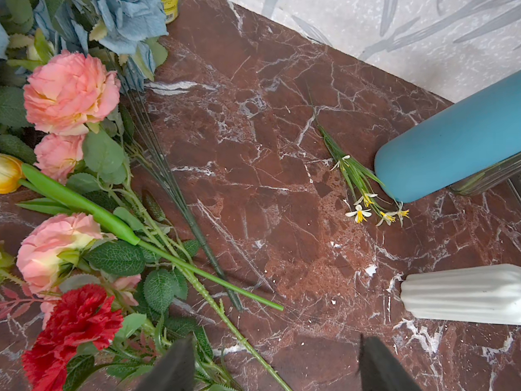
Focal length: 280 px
Which direction, left or right, in the camera's frame, would you tell someone to slide the gripper so it sits level with the blue vase side to side?
[A] right
[B] left
[A]
If you index the photo as a matrix with rows counted from the top, does the blue vase sit in a later row than the red carnation?
[A] yes
[B] no
[B]
Which is horizontally closer to the left edge of the image, the red carnation or the blue vase?
[A] the red carnation
[B] the blue vase
[A]
From the camera's point of view, which way should the gripper move to reach the red carnation, left or right?
[A] left
[B] right
[A]
